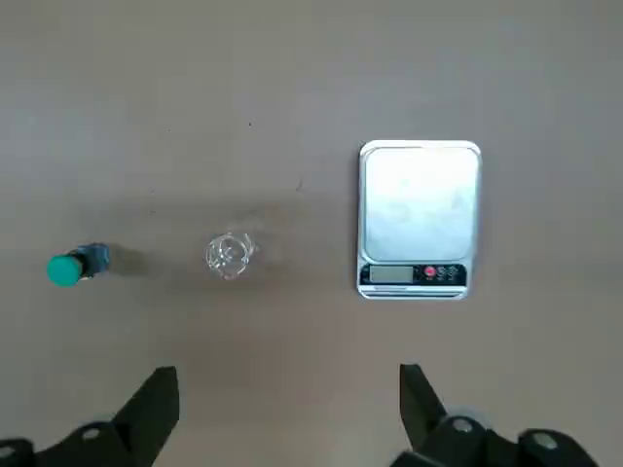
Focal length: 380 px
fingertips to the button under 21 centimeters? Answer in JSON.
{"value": false}
